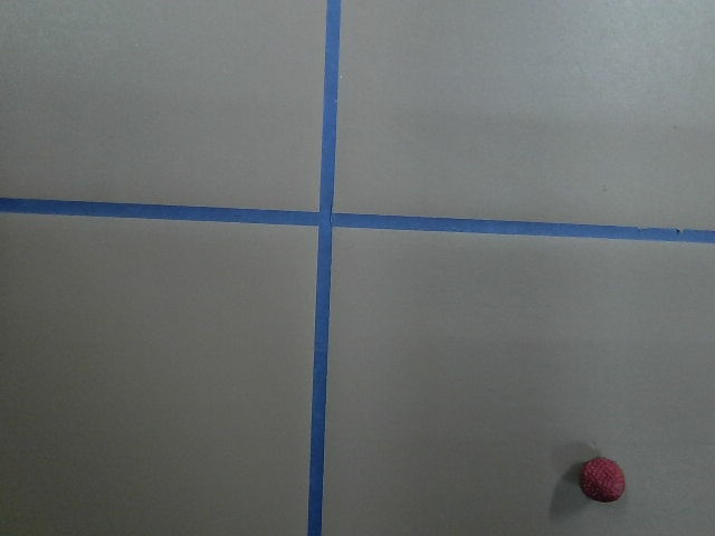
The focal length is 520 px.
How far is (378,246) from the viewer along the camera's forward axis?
370 millimetres

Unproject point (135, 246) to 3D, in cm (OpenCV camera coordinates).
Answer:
(-15.3, -1.7, 35.7)

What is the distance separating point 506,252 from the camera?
14.88 inches

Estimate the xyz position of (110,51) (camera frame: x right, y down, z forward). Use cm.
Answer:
(-16.9, -15.0, 35.4)

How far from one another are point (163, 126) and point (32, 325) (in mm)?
162

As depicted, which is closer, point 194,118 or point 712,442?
point 194,118

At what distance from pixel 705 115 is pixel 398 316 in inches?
10.94

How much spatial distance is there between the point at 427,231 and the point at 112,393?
24.6 centimetres

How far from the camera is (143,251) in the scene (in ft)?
1.17

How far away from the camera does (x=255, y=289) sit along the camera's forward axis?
0.36 meters

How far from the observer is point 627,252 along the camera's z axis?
0.39m

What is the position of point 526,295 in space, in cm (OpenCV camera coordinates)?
(12.3, 1.8, 38.0)

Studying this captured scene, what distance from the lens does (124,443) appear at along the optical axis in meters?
0.36

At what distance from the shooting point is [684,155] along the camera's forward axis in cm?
38.9

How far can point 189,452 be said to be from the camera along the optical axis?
362mm

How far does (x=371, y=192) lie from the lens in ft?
1.21

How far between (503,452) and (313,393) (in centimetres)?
14.6

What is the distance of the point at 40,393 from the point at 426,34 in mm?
367

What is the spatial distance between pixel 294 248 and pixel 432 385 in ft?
0.46

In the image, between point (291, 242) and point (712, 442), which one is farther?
point (712, 442)

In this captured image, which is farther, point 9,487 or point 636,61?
point 636,61
